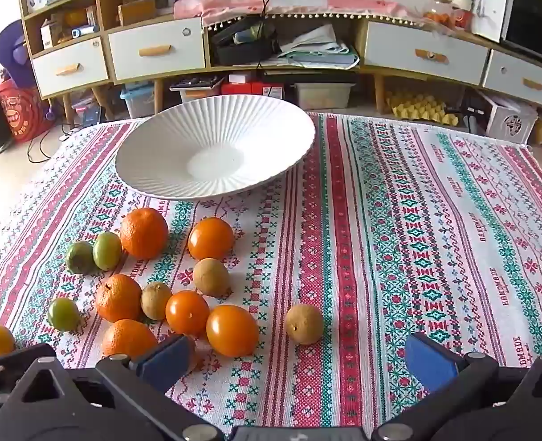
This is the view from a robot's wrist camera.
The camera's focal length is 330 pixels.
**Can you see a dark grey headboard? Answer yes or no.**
No

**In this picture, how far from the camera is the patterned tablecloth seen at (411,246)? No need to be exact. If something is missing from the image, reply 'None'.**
About 20 centimeters

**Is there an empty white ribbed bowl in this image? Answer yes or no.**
Yes

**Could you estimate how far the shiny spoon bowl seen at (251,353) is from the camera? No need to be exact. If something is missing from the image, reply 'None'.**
None

